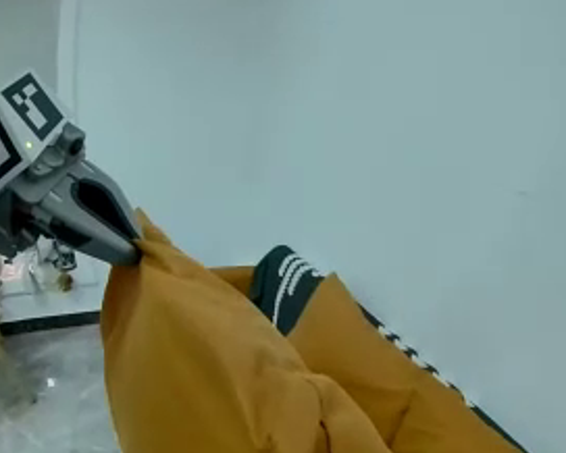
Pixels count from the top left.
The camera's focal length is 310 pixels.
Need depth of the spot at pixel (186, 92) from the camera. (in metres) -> around 1.785m
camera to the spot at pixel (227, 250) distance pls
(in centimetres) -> around 202.2cm
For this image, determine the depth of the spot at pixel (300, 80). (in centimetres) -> around 127.4cm
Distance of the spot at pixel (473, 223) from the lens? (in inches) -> around 20.6in
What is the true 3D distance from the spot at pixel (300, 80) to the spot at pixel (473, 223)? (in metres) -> around 0.977m
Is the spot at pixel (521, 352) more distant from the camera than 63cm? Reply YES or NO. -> NO
